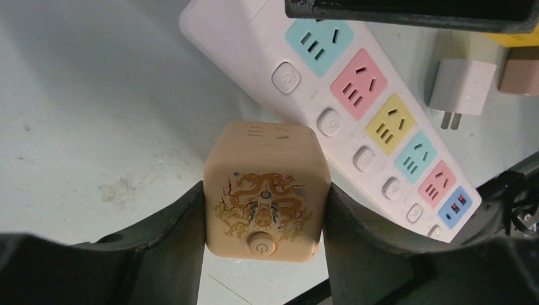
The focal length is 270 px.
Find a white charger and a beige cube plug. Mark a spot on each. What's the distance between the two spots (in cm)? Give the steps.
White charger: at (464, 76), depth ≈ 21.3 cm
Beige cube plug: at (266, 169), depth ≈ 11.6 cm
Difference across the image ≈ 16.8 cm
Depth difference = 21.3 − 11.6 = 9.7 cm
Total distance = √(difference across the image² + depth difference²) = √(16.8² + 9.7²) = 19.4 cm
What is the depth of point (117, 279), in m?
0.054
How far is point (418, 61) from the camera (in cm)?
22.5
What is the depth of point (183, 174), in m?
0.182
